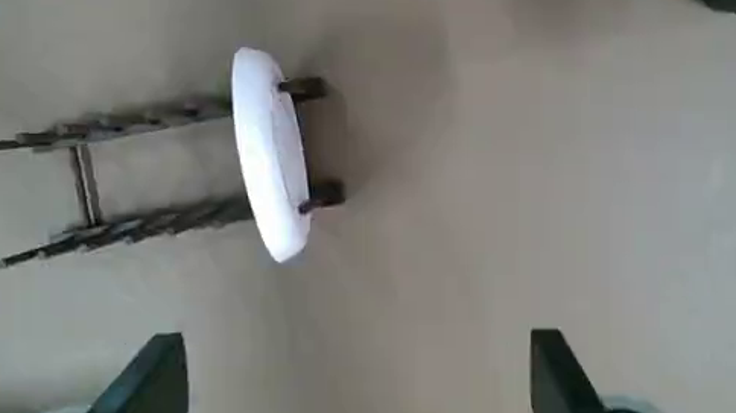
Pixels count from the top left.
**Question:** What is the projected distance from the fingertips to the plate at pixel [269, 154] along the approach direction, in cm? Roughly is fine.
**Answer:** 27 centimetres

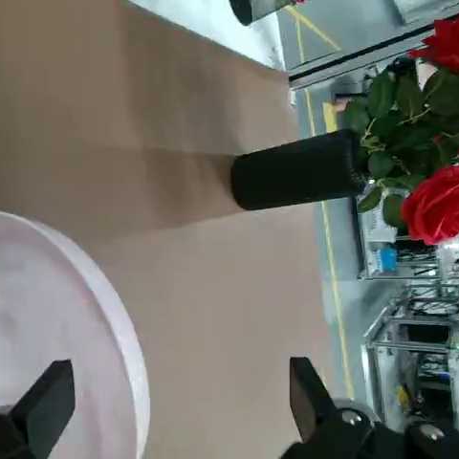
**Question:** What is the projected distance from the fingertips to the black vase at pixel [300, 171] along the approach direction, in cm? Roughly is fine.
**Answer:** 38 centimetres

